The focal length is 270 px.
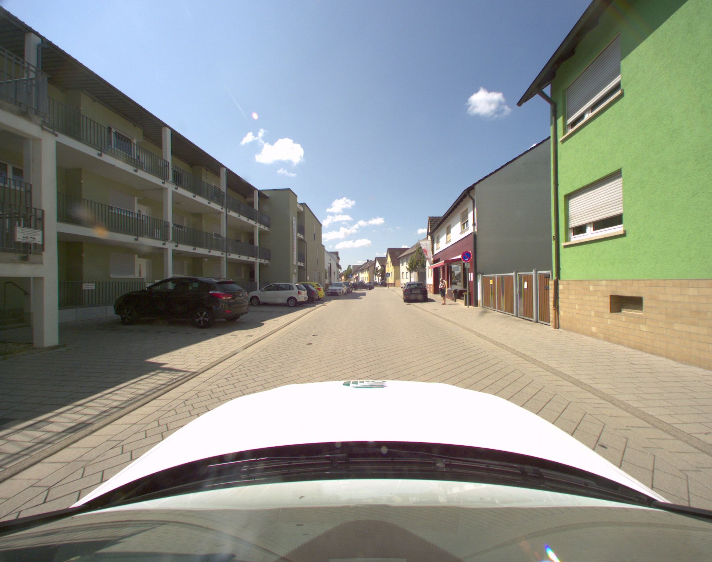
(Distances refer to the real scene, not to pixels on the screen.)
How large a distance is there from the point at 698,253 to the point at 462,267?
13.3 meters

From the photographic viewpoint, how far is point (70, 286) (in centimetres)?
961

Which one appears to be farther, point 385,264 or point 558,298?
point 385,264

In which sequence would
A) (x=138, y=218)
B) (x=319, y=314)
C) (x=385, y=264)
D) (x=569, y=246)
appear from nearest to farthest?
(x=569, y=246) → (x=319, y=314) → (x=138, y=218) → (x=385, y=264)

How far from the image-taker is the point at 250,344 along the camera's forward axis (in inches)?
261

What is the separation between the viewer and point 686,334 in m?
4.39

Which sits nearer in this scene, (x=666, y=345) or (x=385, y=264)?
(x=666, y=345)

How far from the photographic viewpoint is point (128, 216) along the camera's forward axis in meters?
13.1

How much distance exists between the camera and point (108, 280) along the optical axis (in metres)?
12.1

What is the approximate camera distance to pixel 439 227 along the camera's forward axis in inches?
990

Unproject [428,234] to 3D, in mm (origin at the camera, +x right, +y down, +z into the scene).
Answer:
(8450, -5588, 33581)

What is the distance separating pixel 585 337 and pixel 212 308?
10.5 meters

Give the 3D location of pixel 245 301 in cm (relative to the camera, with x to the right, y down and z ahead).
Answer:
(-425, 81, 984)

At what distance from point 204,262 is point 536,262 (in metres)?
20.7

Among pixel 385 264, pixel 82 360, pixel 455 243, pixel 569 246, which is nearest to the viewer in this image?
pixel 82 360

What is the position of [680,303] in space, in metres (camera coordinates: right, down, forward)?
(5.38, 0.40, 4.49)

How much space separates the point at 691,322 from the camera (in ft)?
14.2

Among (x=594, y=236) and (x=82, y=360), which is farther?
(x=594, y=236)

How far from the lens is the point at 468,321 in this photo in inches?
376

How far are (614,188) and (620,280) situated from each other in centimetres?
204

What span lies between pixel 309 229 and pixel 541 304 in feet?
87.7

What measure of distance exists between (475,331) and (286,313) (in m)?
8.48

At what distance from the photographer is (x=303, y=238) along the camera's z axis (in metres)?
29.8
